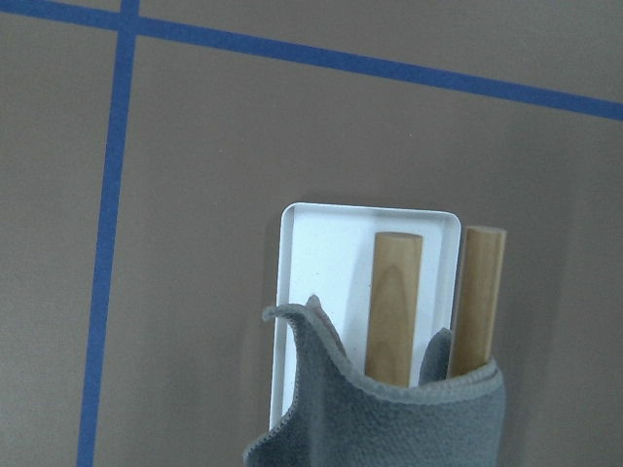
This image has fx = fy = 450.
From this vantage point, how far off is point column 130, row 334?

I'd say 27.0 cm.

Could you estimate how far point column 327, row 54 is from the camera?

It's roughly 25.8 cm from the lens.

Not the pixel distance, the real one: how far is point column 217, row 141 from point column 327, row 54?

Somewhere around 8.0 cm.

Estimate how far from the lens point column 261, row 94 is.

25.8 cm, roughly.

From where this photo was taken, how far away is point column 217, row 141?

Approximately 25.9 cm.

I need the actual distance from point column 383, row 119 to point column 34, row 302, not the on-screen one.

About 23.0 cm, straight-line.

